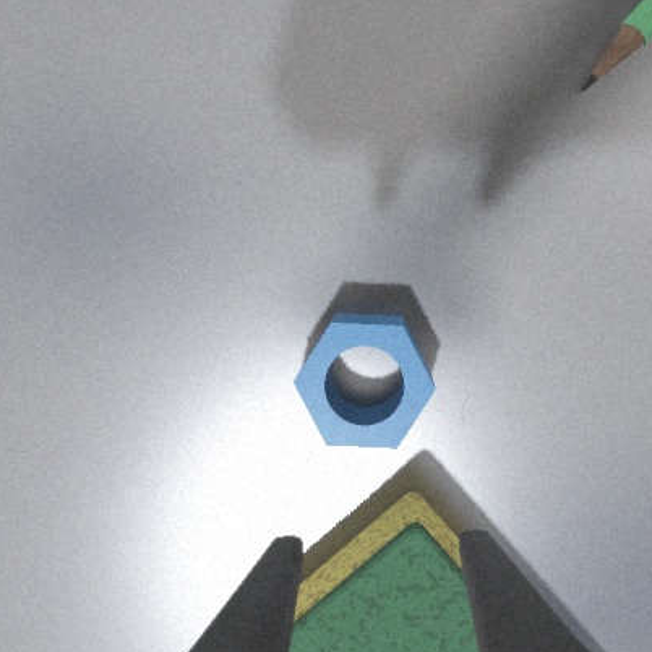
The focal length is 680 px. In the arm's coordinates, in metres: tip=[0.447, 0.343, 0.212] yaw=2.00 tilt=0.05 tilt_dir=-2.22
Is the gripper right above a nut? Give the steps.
Nut: pixel (359, 419)
Spot straight below the gripper: (385, 382)
Offset right in the image ≈ -0.009 m
Offset up in the image ≈ -0.007 m
Image right, in the arm's axes = (cos(yaw), sin(yaw)) = (cos(2.00), sin(2.00)) = (-0.416, 0.909)
Image up, in the arm's axes = (-sin(yaw), cos(yaw)) = (-0.909, -0.416)
Move = offset right × image right + offset up × image up = -0.009 × (-0.416, 0.909) + (-0.007) × (-0.909, -0.416) = (0.010, -0.005) m
Target = tip + move = (0.447, 0.343) + (0.010, -0.005) = (0.457, 0.338) m
Length of the move = √(0.010² + (-0.005)²) = 0.011 m
Lined up (within 0.02 m)? 0.011 < 0.02, so yes
